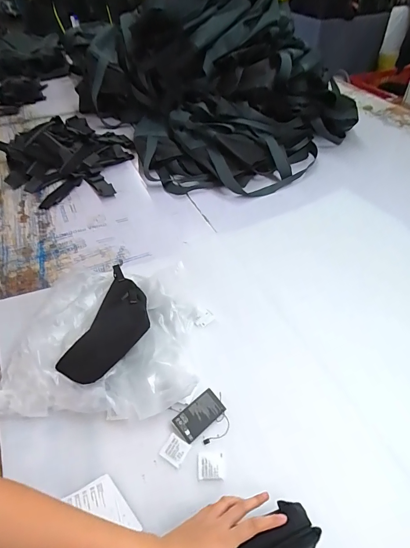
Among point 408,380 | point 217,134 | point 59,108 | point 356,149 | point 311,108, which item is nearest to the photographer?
point 408,380

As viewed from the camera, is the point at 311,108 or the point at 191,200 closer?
the point at 191,200

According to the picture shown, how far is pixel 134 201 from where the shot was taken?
1099 mm

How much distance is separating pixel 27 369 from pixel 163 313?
0.902ft

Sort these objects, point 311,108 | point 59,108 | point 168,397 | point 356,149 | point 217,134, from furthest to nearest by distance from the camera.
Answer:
point 59,108 > point 356,149 > point 311,108 > point 217,134 > point 168,397

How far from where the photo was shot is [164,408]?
57.7 centimetres

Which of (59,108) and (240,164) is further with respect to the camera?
(59,108)

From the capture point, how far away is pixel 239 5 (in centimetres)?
142.1

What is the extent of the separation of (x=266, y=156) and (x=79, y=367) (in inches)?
37.26

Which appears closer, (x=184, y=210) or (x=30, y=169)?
(x=184, y=210)

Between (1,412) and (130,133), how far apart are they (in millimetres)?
1242

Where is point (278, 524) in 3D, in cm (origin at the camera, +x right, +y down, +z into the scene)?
(9.3, 31.5, 42.1)

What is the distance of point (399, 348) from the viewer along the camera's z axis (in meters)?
0.79

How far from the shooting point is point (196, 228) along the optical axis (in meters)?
0.98

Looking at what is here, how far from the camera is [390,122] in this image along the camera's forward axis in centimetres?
161.5

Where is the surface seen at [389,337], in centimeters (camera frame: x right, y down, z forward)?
(44.2, 15.3, 79.9)

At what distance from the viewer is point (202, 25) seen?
4.719ft

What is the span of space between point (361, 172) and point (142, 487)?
139.8cm

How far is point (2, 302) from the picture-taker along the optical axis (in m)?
0.80

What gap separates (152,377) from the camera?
23.13 inches

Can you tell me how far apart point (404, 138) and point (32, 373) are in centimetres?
172.8

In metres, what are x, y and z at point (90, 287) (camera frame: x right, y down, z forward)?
(-0.246, 0.030, 0.716)

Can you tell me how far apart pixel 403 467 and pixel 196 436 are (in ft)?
1.58
